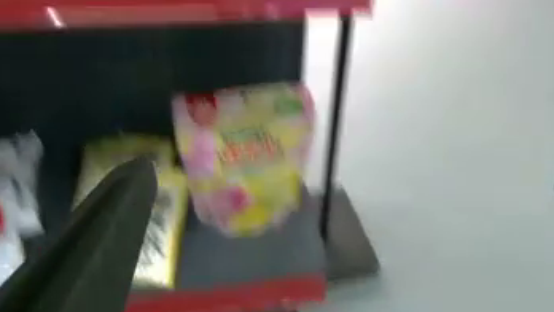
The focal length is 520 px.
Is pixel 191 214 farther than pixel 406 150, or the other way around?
pixel 406 150

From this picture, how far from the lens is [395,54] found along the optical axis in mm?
2048

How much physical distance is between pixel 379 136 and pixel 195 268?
1.15m

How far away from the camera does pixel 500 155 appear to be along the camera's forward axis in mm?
1700

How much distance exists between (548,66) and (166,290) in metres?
1.97

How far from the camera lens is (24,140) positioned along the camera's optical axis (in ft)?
2.64

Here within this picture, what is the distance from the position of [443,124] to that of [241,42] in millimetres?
1187

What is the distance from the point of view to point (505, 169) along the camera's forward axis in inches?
64.92

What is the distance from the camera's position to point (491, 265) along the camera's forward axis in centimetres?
135.4

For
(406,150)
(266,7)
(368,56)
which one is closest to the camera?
(266,7)

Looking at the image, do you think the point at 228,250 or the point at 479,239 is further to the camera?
the point at 479,239

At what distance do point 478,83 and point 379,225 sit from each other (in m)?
0.83

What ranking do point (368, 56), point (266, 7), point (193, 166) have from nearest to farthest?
1. point (266, 7)
2. point (193, 166)
3. point (368, 56)

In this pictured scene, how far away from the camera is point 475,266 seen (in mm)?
1347

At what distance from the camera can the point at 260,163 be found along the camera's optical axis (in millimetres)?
665

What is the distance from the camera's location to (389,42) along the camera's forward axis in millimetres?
2105

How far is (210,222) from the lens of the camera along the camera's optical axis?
0.73 metres

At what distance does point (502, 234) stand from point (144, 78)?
1113mm

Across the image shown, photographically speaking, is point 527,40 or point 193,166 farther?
point 527,40

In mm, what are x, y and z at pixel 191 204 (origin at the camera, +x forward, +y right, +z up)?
(759, -118, -71)

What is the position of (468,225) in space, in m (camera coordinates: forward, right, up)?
(1.465, 0.557, -0.201)

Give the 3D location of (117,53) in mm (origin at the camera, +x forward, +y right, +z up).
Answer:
(758, -218, 141)

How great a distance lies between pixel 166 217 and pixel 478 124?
1.39m
